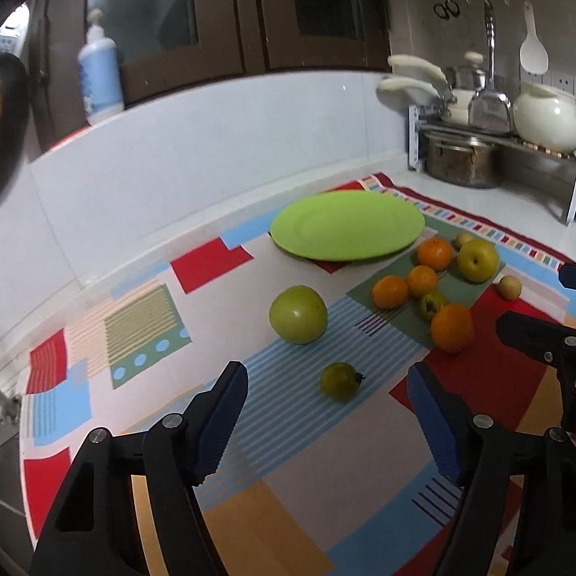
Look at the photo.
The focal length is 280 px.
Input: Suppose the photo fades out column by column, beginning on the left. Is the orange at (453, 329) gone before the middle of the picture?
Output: no
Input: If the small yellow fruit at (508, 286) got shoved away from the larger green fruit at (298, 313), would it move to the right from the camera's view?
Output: yes
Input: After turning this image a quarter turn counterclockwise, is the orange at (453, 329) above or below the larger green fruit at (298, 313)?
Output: above
